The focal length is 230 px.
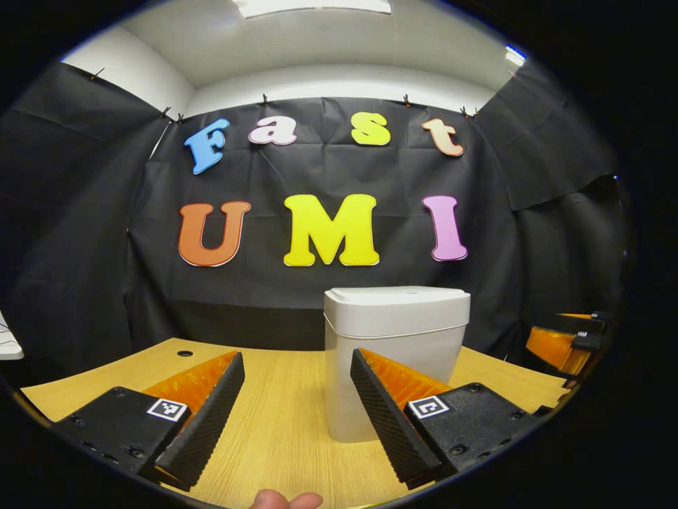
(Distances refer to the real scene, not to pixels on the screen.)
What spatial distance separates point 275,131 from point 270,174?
0.273m

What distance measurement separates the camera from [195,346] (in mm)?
581

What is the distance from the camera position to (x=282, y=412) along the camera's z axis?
1.069 feet

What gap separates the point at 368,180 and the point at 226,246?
24.20 inches

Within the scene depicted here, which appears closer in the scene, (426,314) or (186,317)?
(426,314)

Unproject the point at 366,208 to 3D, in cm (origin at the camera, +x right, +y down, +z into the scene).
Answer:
(10.8, -19.5, 82.4)

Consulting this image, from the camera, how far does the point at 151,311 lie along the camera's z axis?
24.70 inches

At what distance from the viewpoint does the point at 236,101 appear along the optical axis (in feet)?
2.863

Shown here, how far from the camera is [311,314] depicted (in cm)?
72.5

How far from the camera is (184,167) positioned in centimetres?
75.8

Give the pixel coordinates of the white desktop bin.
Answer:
(394, 353)

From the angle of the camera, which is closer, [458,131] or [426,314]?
[426,314]

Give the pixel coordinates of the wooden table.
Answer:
(281, 425)

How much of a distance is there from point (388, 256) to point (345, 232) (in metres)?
0.184

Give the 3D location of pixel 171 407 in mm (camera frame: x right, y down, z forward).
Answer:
(-61, 69, 49)

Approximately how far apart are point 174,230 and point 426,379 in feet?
3.064

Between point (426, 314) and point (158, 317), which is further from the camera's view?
point (158, 317)

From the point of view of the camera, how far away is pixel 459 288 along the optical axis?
2.690 feet

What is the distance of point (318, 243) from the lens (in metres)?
0.786
